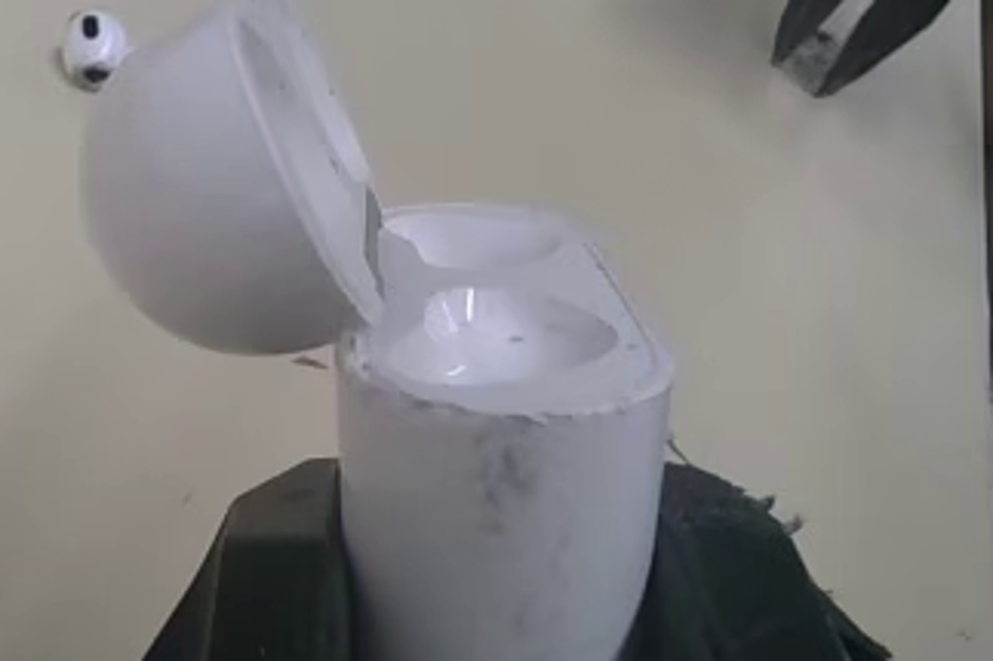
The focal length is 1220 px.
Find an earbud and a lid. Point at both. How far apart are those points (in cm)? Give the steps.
Earbud: pixel (90, 44), depth ≈ 26.4 cm
Lid: pixel (229, 204), depth ≈ 7.0 cm
Offset in the image plane ≈ 8.4 cm
Depth offset = 26.4 − 7.0 = 19.4 cm
Total distance = √(offset in the image plane² + depth offset²) = √(8.4² + 19.4²) = 21.1 cm
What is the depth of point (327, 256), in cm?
7.1
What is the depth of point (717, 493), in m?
0.080
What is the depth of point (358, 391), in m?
0.072
